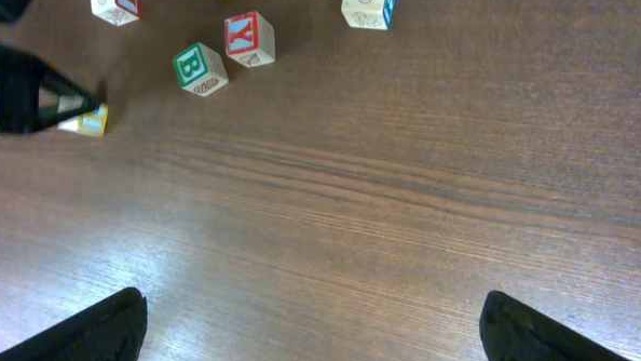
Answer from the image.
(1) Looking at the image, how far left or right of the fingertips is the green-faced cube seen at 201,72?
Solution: left: 95 mm
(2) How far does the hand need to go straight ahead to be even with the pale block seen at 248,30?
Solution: 233 mm
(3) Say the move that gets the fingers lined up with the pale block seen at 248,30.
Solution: left: 52 mm, up: 63 mm
